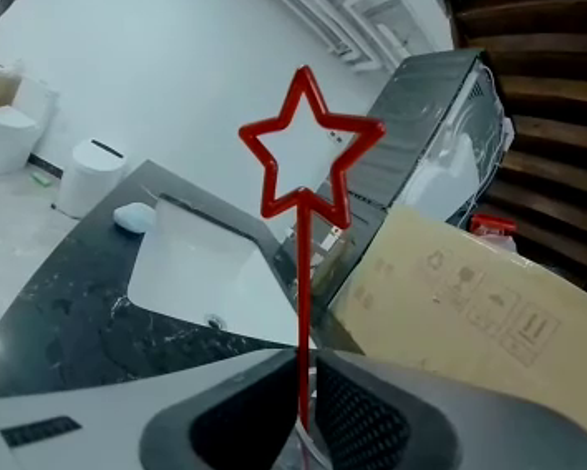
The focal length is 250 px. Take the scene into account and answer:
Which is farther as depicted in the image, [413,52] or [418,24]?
[413,52]

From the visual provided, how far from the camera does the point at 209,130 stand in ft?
7.679

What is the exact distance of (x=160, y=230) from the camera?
0.538 metres

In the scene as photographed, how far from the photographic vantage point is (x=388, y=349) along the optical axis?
16.04 inches

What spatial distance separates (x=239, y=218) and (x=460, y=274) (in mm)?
723

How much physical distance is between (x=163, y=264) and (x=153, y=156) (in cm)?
222.8

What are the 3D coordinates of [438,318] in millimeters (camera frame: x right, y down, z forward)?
(227, 133, 350)

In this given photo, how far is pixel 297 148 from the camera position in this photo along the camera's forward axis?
2.755 m

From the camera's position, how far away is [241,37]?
2078mm

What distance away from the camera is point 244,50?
2140 mm

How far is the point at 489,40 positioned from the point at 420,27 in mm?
575

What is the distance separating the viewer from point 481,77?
0.789 metres

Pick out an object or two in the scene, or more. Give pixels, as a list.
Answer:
- red star stick (304, 264)

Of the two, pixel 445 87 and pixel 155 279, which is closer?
pixel 155 279

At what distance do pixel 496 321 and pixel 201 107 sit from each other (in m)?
2.649

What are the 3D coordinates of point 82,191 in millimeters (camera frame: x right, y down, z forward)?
(-1646, -321, 1640)

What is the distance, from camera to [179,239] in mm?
578

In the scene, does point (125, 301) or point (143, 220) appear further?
point (143, 220)
